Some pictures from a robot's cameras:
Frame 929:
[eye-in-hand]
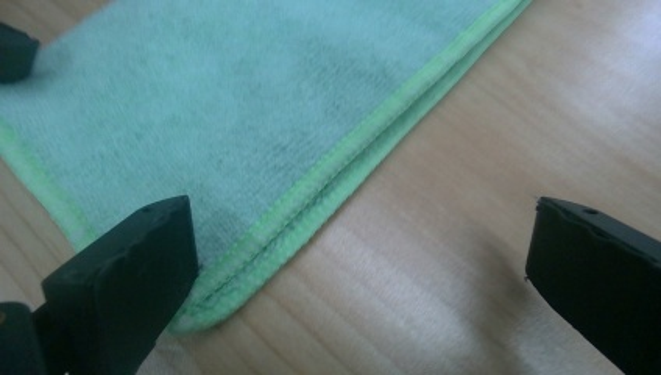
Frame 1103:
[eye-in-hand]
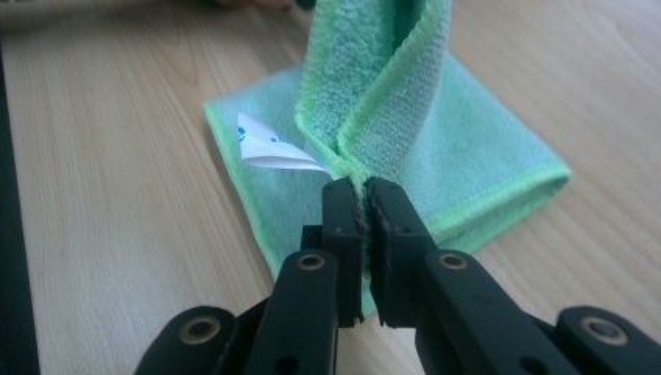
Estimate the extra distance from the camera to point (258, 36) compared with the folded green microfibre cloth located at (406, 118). Approximately 10.1 cm.
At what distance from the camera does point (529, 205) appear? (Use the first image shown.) Approximately 11.0 cm.
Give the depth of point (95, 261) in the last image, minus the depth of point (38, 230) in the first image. 4.1 cm.
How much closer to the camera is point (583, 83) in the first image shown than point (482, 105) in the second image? 3.3 cm.
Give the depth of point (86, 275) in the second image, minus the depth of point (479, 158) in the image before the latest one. 2.5 cm.
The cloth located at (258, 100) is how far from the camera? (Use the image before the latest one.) Approximately 12.6 cm.
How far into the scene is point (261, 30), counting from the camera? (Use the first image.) Approximately 14.2 cm.
